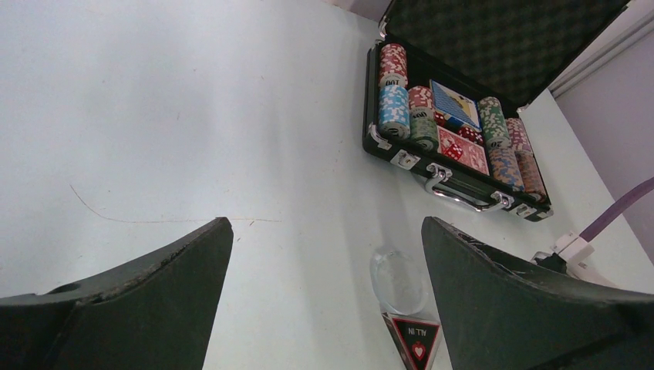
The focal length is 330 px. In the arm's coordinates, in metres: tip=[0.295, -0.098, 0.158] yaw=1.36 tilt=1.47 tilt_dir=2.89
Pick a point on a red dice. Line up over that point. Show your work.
Red dice: at (453, 152)
Spot straight below the gripper: (245, 301)
Offset right in the image ≈ 0.227 m
Offset up in the image ≈ 0.198 m
Image right, in the arm's axes = (cos(yaw), sin(yaw)) = (cos(1.36), sin(1.36)) = (0.209, 0.978)
Image up, in the arm's axes = (-sin(yaw), cos(yaw)) = (-0.978, 0.209)
Move = offset right × image right + offset up × image up = 0.227 × (0.209, 0.978) + 0.198 × (-0.978, 0.209) = (-0.146, 0.263) m
Target = tip + move = (0.295, -0.098) + (-0.146, 0.263) = (0.149, 0.165) m
Distance to move = √((-0.146)² + 0.263²) = 0.301 m
Lined up before the move (within 0.02 m)? 0.301 ≥ 0.02, so no
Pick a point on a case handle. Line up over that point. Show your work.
Case handle: at (441, 173)
Spot straight below the gripper: (245, 301)
Offset right in the image ≈ 0.202 m
Offset up in the image ≈ 0.159 m
Image right, in the arm's axes = (cos(yaw), sin(yaw)) = (cos(1.36), sin(1.36)) = (0.209, 0.978)
Image up, in the arm's axes = (-sin(yaw), cos(yaw)) = (-0.978, 0.209)
Move = offset right × image right + offset up × image up = 0.202 × (0.209, 0.978) + 0.159 × (-0.978, 0.209) = (-0.113, 0.231) m
Target = tip + move = (0.295, -0.098) + (-0.113, 0.231) = (0.182, 0.133) m
Distance to move = √((-0.113)² + 0.231²) = 0.257 m
Lined up before the move (within 0.02 m)? 0.257 ≥ 0.02, so no
